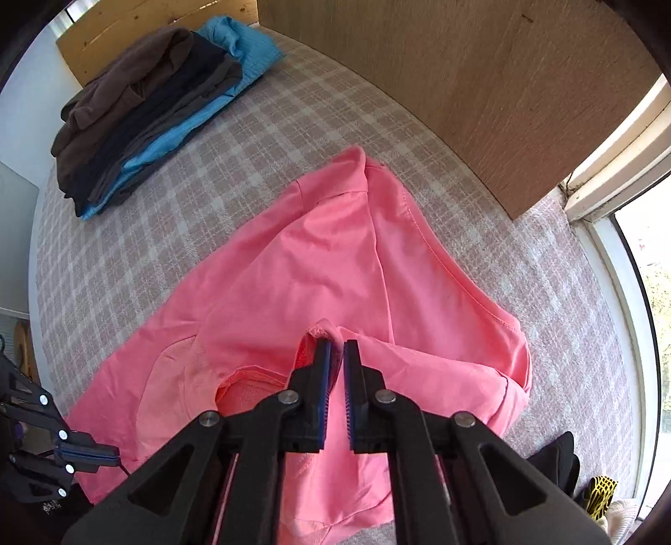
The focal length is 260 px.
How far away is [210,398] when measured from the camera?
0.14m

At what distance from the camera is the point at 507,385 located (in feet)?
0.43

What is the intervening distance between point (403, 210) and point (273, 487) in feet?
0.56

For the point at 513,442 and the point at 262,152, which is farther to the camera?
the point at 262,152

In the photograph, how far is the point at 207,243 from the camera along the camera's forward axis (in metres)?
0.18

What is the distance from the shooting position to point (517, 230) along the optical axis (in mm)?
161

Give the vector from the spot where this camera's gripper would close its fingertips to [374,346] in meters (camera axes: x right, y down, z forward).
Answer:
(0.020, -0.001, 0.011)

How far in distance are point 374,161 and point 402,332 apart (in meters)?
0.13

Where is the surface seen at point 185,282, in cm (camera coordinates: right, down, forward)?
(-11.2, 0.0, 16.9)

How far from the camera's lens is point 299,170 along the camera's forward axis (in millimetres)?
183

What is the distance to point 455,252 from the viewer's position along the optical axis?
162mm

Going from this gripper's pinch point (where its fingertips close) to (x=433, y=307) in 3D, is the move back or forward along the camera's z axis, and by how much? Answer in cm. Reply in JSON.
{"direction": "forward", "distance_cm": 2.8}

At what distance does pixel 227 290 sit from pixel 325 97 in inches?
7.69

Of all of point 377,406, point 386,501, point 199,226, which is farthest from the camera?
point 199,226

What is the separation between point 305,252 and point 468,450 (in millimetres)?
135

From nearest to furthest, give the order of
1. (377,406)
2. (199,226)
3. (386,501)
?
(377,406) → (386,501) → (199,226)

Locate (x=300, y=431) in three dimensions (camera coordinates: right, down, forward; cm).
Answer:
(-1.0, 4.2, 6.4)

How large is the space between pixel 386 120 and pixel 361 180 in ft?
0.24

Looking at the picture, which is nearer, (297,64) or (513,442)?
(513,442)

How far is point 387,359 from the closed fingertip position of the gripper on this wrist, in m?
0.03

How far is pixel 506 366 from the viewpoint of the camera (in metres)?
0.14

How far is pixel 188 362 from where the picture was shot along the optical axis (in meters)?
0.15

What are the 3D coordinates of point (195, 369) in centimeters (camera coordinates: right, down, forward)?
(-9.6, 6.0, 15.1)

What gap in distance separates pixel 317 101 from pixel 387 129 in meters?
0.08

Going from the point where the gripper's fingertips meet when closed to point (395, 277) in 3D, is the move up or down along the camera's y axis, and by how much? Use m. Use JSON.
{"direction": "up", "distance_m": 0.039}

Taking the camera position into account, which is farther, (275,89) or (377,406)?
(275,89)

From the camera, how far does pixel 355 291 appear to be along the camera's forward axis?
6.29 inches
